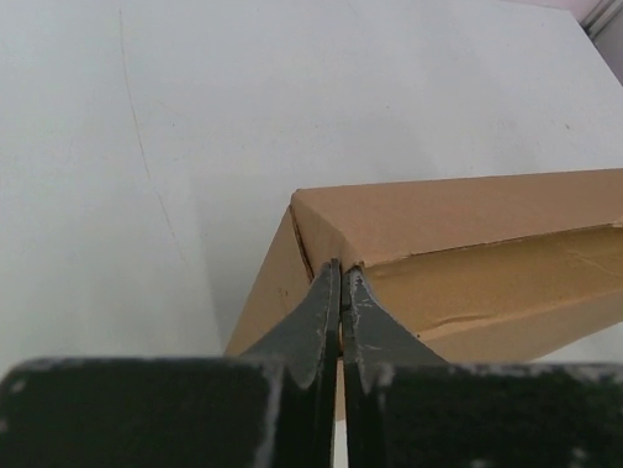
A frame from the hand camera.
(1) At what distance from the camera does the spot at (569, 109) appear? Measure in centimeters.
Solution: 60.2 centimetres
(2) i need the depth for the spot at (289, 25)
Measure in centimeters.
Solution: 51.2 centimetres
(3) Where along the depth axis is the spot at (22, 257), counting from the camera? Measure in centimeters.
Solution: 32.6 centimetres
(4) Is it the spot at (479, 48) or the spot at (563, 306) that's farther from the camera?
Solution: the spot at (479, 48)
(5) Could you estimate how far the spot at (449, 337) is from the camera? Measure in centimeters.
Solution: 17.5 centimetres
